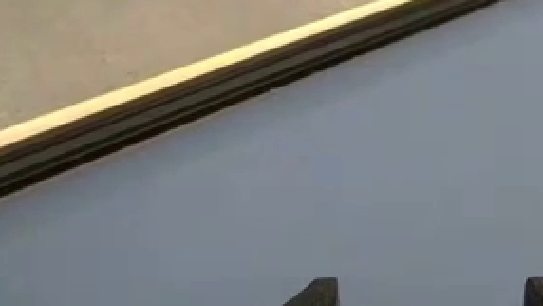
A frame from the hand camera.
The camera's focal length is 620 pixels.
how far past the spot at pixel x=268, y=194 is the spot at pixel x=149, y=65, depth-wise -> 119.7 centimeters
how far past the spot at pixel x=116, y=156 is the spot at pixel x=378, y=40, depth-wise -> 7.7 centimeters
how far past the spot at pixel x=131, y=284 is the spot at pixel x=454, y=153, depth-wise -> 7.6 centimeters
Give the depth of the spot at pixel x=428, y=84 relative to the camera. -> 48.4 centimeters
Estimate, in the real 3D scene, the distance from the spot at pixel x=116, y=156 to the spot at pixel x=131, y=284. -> 9.1 centimeters
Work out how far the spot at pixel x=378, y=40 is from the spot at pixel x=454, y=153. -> 11.5 centimeters
